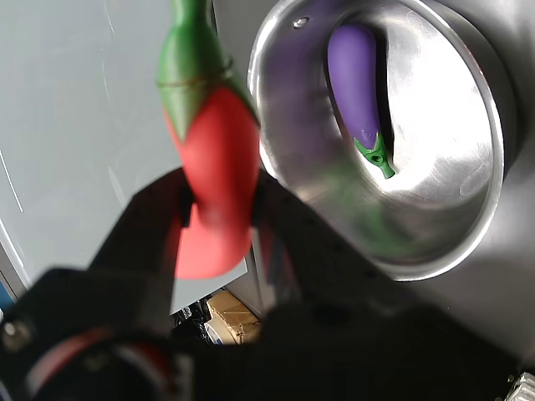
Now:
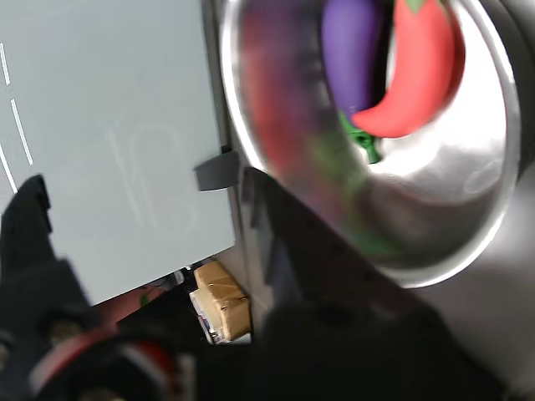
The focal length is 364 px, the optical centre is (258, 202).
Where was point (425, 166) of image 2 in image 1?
[426, 178]
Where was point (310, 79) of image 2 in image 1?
[321, 114]
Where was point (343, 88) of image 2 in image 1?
[352, 119]
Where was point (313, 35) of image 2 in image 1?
[321, 74]
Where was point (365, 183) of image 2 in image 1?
[378, 198]
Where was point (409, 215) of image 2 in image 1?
[417, 221]
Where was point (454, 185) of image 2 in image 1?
[451, 191]
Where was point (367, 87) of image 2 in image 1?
[371, 116]
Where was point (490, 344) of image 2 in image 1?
[498, 322]
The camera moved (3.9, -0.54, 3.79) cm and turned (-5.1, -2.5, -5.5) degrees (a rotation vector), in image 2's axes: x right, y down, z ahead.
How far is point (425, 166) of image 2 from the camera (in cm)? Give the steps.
Same point in image 1: (426, 178)
Lens distortion: too large to triangulate
Depth by eye: about 24.9 cm
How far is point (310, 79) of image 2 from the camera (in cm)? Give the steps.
Same point in image 1: (321, 114)
Lens distortion: too large to triangulate
Depth by eye: about 27.5 cm
